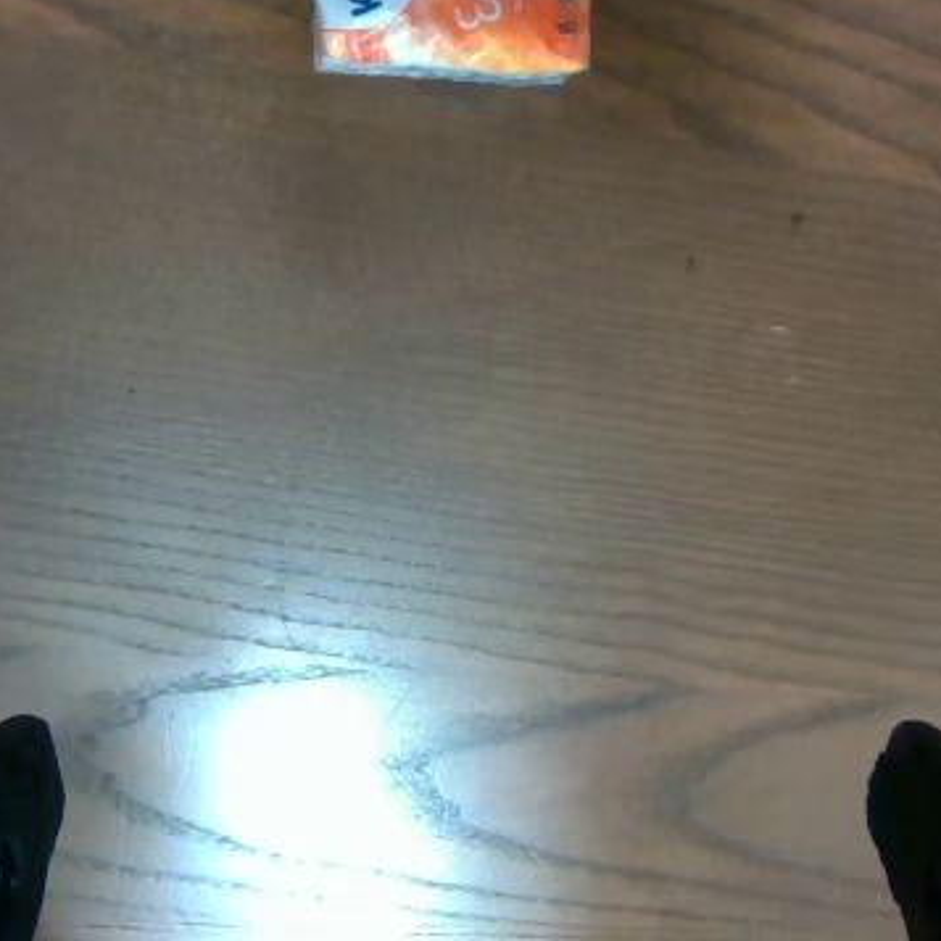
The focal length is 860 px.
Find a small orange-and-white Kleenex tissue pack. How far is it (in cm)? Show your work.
Position in the image: (486, 35)
Endpoints: (317, 38), (589, 38)
Span in pixels = 589 - 317 = 272 px
True span ≈ 7.2 cm
Depth = focal length × true span / span in pixels = 860 × 7.2 / 272 = 22.8 cm
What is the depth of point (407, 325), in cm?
26.3
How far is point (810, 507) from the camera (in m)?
0.294
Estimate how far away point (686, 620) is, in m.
0.295
